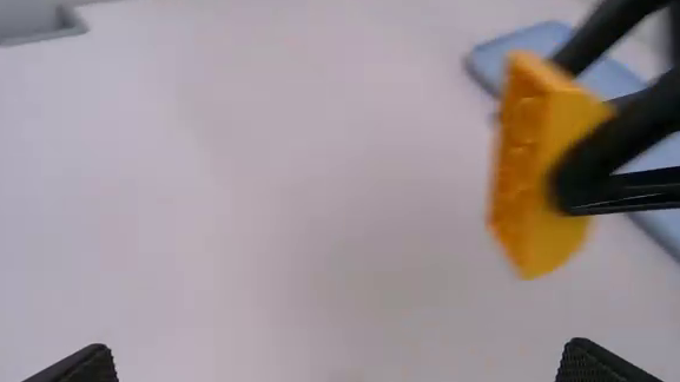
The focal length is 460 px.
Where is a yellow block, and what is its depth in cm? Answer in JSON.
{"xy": [550, 112], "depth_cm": 11.3}
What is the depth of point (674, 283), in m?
0.392
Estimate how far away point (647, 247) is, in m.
0.411
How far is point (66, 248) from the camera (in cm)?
23.6
